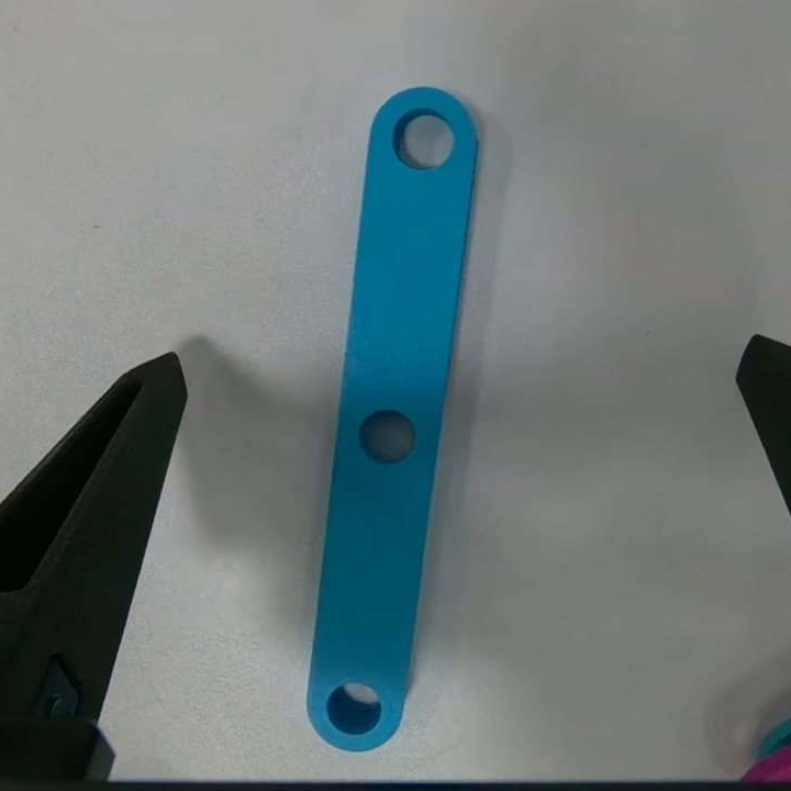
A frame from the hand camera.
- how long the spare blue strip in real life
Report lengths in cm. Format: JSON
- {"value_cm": 11.8}
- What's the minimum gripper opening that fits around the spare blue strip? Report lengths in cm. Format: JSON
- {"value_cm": 1.8}
